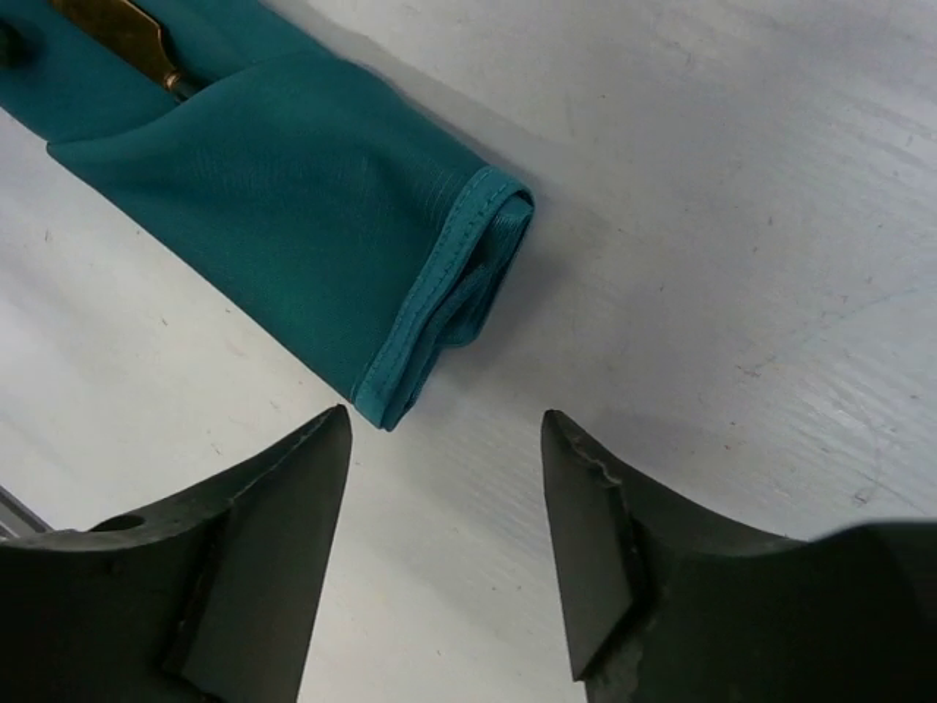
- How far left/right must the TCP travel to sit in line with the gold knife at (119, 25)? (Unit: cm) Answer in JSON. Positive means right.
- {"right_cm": -9.6}
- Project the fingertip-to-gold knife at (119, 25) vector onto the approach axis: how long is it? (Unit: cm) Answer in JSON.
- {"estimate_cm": 9.6}
